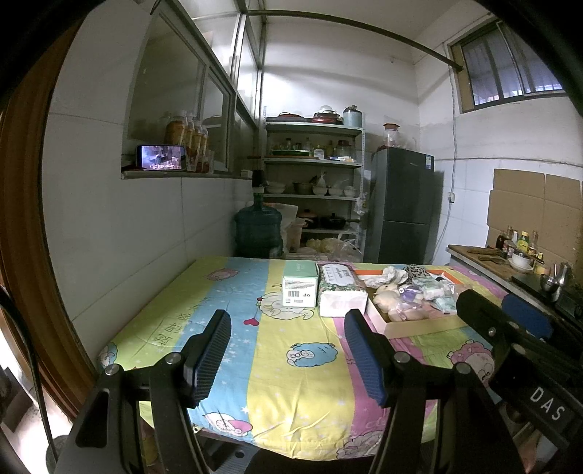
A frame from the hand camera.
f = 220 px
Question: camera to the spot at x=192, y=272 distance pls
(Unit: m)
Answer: 0.575

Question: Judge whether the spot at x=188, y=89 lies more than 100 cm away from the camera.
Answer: No

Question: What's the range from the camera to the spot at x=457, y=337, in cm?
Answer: 29.9

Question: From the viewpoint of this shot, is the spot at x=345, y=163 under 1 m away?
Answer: No

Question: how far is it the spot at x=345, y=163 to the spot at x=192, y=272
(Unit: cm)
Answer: 193.0

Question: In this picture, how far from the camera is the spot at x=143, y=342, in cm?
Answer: 28.7

